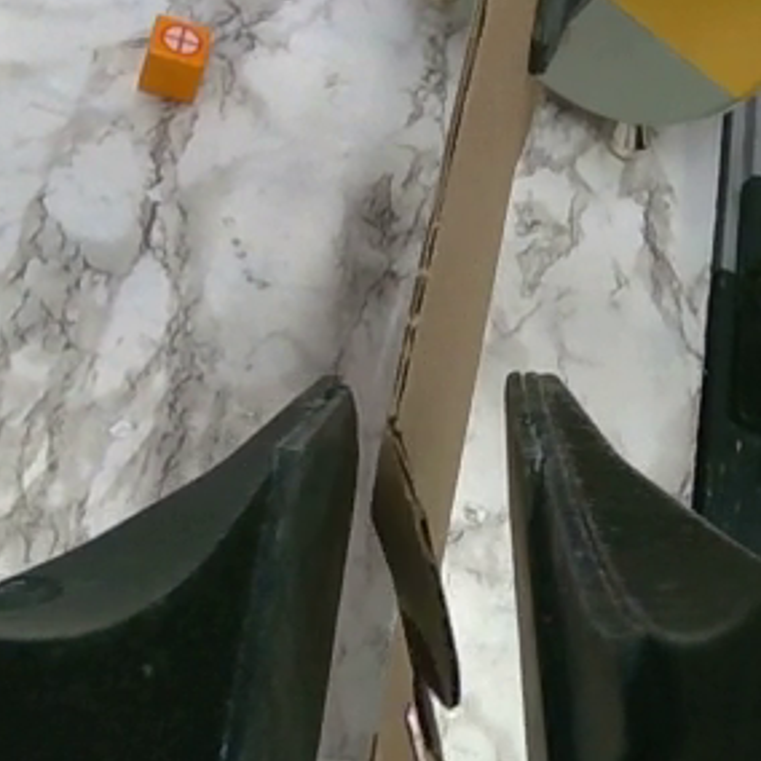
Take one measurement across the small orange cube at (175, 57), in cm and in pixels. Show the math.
Physical size ≈ 4.2 cm
Edge pixels: (161, 100), (187, 21)
Apparent size = √((187 - 161)² + (100 - 21)²) = 83 px
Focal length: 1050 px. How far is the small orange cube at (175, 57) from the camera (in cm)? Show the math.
Depth = focal length × physical size / apparent size = 1050 × 4.2 / 83 = 53.1 cm
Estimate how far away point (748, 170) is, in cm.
72.4
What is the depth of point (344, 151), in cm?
57.4
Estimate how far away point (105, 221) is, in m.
0.49
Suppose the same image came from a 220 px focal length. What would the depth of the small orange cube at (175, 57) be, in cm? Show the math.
Depth = focal length × physical size / apparent size = 220 × 4.2 / 83 = 11.1 cm
